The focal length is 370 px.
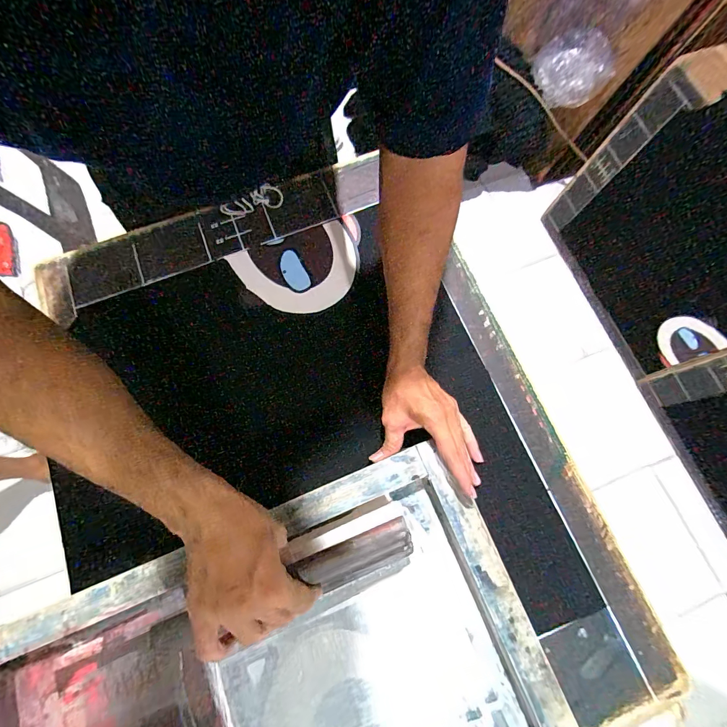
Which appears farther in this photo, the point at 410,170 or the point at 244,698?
the point at 244,698

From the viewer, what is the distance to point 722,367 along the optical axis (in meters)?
1.05

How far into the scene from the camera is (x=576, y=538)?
1.443ft

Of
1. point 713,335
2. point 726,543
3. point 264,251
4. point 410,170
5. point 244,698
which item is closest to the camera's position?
point 410,170

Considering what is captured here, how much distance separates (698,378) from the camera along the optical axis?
111.5 cm

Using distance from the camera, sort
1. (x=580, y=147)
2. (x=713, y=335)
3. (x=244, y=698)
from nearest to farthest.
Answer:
(x=244, y=698) < (x=713, y=335) < (x=580, y=147)

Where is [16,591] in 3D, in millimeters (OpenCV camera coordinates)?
(-1024, 671, 1084)

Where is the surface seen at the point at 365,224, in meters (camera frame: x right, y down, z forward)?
(0.003, -0.211, 0.556)

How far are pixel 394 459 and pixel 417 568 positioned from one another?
13.0cm

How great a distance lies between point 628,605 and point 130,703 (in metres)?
0.56

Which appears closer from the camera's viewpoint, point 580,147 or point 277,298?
point 277,298

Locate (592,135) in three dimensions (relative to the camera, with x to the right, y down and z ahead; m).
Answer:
(0.855, -0.851, 1.373)

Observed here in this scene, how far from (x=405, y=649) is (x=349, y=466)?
0.22 metres

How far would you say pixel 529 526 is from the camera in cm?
45.9

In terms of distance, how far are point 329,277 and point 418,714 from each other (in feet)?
1.74

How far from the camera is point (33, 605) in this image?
1082 millimetres

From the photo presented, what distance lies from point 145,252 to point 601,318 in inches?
57.22

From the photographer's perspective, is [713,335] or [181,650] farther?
[713,335]

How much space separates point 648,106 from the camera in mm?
1022

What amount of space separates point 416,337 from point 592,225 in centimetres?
134.7

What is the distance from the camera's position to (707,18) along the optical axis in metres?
1.06

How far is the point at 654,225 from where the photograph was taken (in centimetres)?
125.2

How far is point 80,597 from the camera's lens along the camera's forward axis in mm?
395
